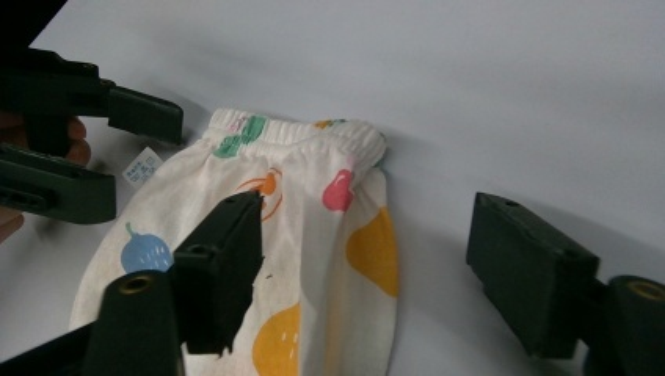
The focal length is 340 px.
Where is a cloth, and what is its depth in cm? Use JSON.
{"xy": [317, 329], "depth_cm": 10.4}
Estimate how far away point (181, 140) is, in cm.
21.0
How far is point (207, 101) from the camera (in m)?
0.219
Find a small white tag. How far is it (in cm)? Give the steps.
Position in the image: (146, 162)
Edges: (129, 182), (156, 154)
Apparent span = √((156 − 129)² + (182 − 154)²) = 39 px
Real span ≈ 2.2 cm
Distance from the camera = focal length × real span ÷ apparent span = 340 × 2.2 ÷ 39 = 19.2 cm
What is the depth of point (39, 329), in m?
0.192
